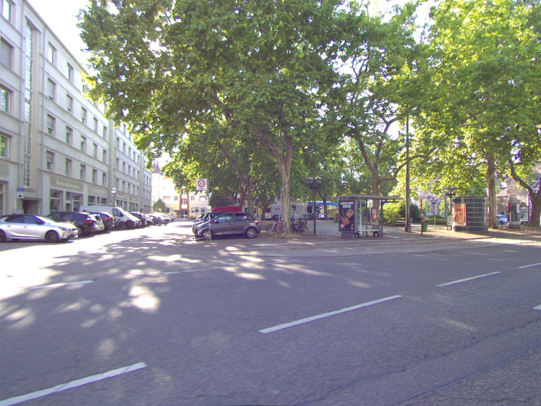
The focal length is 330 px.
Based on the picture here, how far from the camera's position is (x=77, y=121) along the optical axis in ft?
113

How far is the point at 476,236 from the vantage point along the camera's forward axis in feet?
72.1

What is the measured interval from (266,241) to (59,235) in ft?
37.2

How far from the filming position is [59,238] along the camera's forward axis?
59.2 ft

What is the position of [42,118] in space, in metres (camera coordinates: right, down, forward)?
(-19.02, -6.73, 27.04)

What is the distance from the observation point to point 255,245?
13610mm

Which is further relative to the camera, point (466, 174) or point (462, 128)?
point (466, 174)

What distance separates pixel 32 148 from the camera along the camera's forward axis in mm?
25728

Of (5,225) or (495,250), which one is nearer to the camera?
(495,250)

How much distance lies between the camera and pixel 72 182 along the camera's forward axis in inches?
1313

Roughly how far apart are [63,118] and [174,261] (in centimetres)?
2902

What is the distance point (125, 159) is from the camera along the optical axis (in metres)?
55.5

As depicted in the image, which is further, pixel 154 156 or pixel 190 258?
pixel 154 156

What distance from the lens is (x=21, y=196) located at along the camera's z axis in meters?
22.8

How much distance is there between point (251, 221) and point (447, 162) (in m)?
27.5

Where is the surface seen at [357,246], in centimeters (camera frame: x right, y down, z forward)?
(379, 181, 1464)

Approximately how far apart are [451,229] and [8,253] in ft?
91.8

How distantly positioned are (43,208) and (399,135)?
95.2ft

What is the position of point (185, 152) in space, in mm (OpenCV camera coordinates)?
(-9492, -5422, 36736)

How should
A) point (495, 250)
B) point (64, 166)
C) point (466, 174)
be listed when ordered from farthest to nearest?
point (466, 174) > point (64, 166) > point (495, 250)

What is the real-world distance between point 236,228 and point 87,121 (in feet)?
94.4

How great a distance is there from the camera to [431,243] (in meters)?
17.0

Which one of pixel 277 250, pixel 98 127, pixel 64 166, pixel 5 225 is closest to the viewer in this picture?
pixel 277 250
